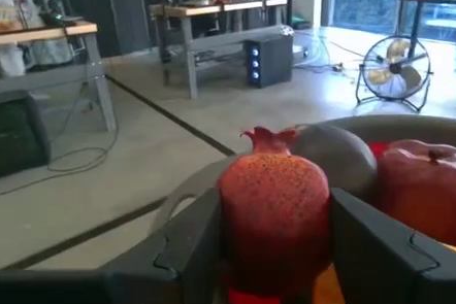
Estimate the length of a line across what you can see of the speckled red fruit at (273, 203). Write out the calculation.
Real size ≈ 5.2 cm
Edge pixels: (271, 132), (276, 295)
Size in pixels = sqrt((276 - 271)^2 + (295 - 132)^2) = 163 px
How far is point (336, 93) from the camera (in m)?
3.398
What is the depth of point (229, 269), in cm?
9.6
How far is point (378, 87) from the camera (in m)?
3.117
